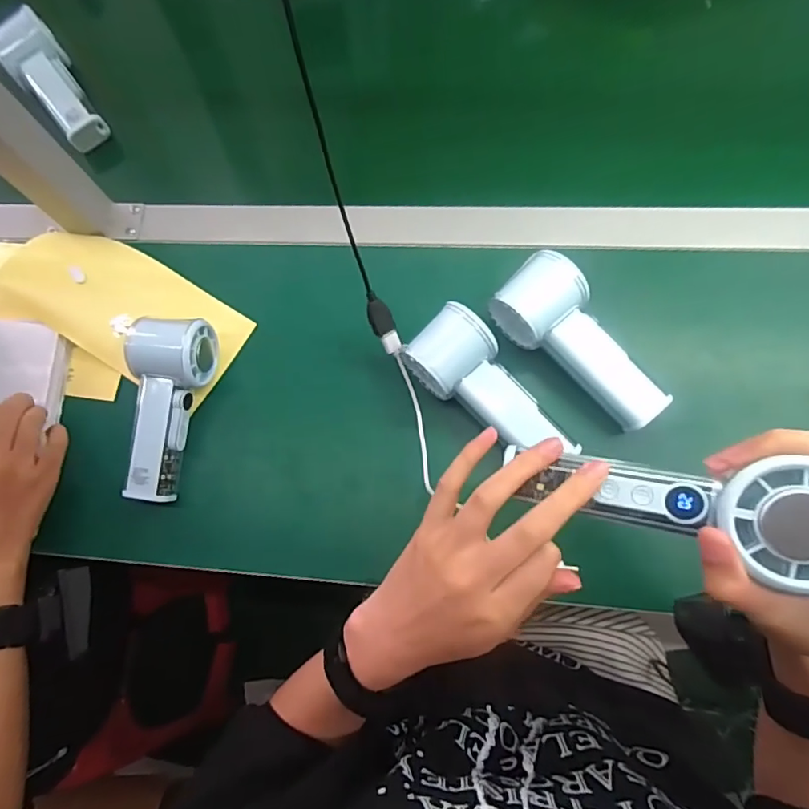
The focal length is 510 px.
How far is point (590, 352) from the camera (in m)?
0.37
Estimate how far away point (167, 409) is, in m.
0.40
